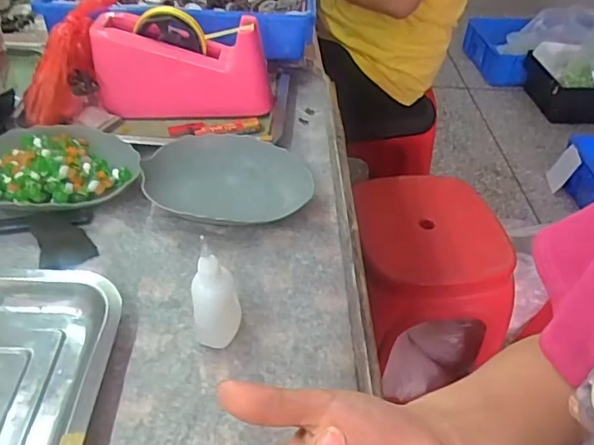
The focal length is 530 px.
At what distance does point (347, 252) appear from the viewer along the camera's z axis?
495 mm

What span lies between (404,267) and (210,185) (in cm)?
42.4

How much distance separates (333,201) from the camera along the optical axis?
0.538 m

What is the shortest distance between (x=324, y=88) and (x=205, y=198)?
0.257 meters

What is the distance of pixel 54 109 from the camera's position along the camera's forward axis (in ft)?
1.872

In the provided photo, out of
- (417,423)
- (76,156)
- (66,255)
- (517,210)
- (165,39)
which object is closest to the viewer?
(417,423)

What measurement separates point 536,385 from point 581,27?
2.271 meters

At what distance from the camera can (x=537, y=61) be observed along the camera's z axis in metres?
1.929

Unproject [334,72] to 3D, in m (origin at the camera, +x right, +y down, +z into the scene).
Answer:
(0.076, -0.307, 1.073)

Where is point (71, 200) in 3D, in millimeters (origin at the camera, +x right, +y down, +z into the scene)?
(-211, -20, 491)

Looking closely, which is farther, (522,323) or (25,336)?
(522,323)

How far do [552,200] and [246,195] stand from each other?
1385mm

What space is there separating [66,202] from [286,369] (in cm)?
25.8

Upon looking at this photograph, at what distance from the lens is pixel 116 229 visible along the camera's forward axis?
49.2 centimetres

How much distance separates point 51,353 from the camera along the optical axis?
39.5cm

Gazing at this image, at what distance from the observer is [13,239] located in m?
0.478

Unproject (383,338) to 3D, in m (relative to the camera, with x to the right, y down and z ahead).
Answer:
(0.142, 0.191, 0.880)

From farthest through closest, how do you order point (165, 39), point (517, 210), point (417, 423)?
1. point (517, 210)
2. point (165, 39)
3. point (417, 423)

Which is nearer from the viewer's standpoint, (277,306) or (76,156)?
(277,306)

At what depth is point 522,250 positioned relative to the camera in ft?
3.537

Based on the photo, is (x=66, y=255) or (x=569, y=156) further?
(x=569, y=156)

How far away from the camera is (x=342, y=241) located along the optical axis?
1.647 feet
